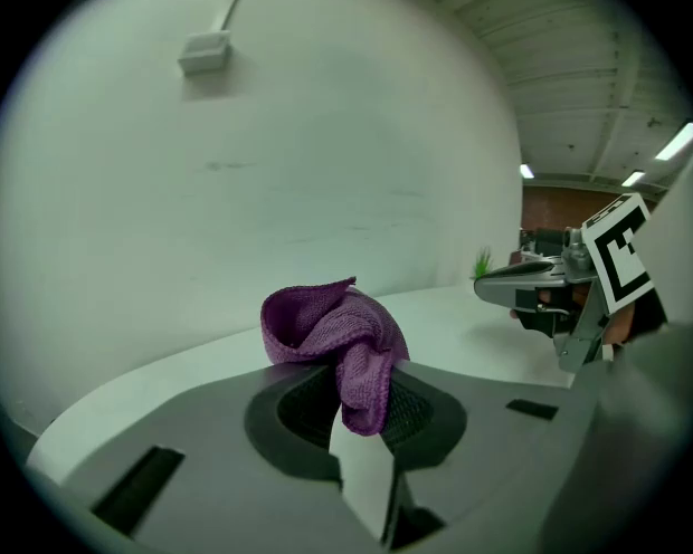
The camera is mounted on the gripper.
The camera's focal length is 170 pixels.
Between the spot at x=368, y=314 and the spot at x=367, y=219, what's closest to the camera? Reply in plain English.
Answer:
Of the two, the spot at x=368, y=314 and the spot at x=367, y=219, the one nearest the camera is the spot at x=368, y=314.
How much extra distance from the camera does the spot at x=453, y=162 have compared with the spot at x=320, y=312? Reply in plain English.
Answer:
The offset in depth of the spot at x=453, y=162 relative to the spot at x=320, y=312 is 13.8 in.
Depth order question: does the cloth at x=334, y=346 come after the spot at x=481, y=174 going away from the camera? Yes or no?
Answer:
No
